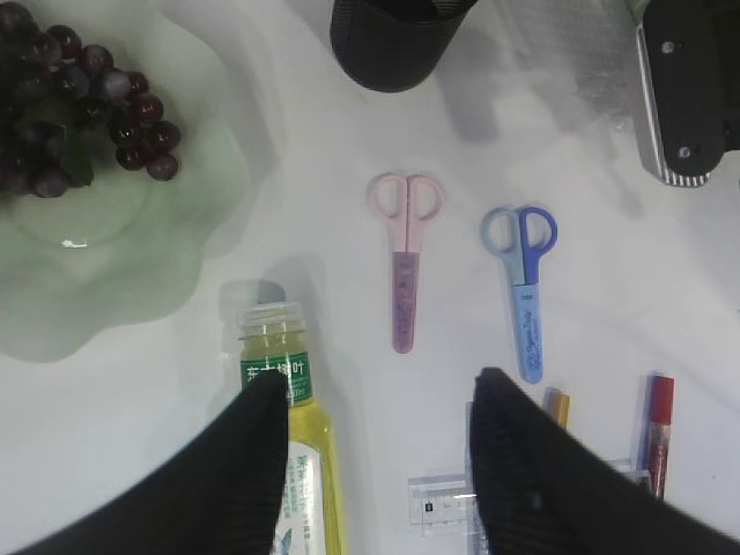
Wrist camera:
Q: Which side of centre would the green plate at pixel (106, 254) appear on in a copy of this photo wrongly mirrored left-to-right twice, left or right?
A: left
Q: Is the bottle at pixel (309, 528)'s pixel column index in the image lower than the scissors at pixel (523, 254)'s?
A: yes
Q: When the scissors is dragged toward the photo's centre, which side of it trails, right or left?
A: right
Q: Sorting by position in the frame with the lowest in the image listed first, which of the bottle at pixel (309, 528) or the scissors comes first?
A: the bottle
